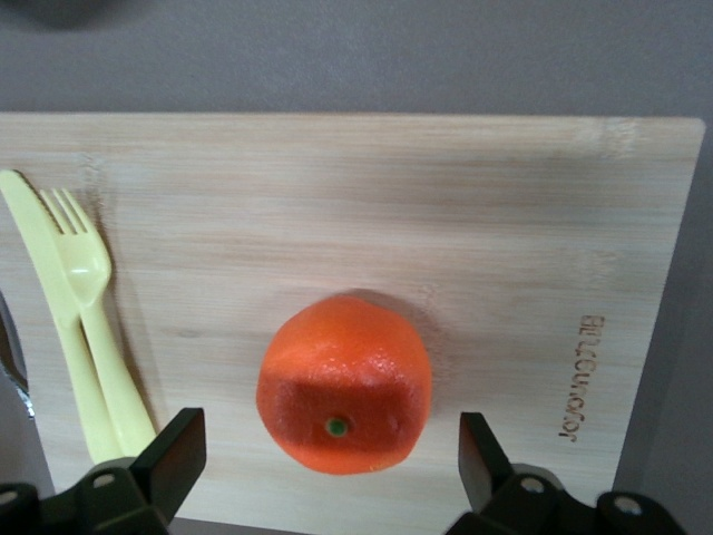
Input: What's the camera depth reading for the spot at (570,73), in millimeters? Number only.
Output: 176
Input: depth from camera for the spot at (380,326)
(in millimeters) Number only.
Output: 173
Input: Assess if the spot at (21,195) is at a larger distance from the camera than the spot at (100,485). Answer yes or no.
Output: yes
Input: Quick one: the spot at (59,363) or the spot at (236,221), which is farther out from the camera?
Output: spot at (59,363)
